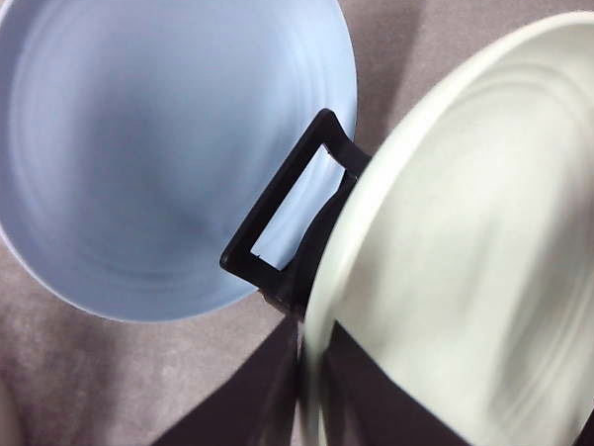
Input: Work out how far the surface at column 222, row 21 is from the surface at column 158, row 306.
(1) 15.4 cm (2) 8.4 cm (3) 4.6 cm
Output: 1
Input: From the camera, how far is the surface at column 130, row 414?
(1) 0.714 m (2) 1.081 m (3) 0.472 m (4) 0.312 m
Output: 4
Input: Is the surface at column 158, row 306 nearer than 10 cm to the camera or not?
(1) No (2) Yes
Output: 1
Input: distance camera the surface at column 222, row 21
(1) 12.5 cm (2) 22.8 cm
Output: 2
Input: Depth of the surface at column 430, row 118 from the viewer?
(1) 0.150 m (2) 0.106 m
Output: 2
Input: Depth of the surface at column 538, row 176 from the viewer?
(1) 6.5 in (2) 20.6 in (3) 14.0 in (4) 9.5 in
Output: 1
